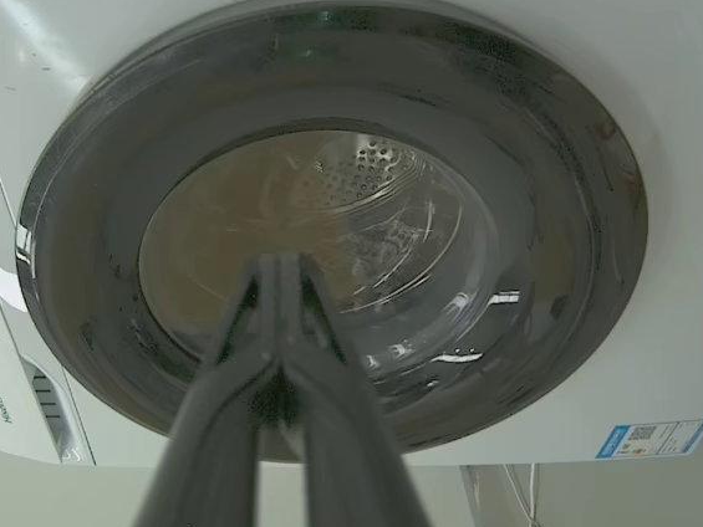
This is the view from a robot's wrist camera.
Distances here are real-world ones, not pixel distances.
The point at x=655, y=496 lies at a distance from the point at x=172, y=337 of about 73.3 centimetres.
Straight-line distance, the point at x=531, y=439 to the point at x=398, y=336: 21.9 centimetres.
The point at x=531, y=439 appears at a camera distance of 72.9 centimetres.
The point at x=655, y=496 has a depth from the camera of 91.8 centimetres.
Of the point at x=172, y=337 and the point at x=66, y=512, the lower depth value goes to the point at x=172, y=337.
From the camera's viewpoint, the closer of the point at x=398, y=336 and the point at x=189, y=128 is the point at x=189, y=128.
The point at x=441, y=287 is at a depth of 61.4 centimetres.
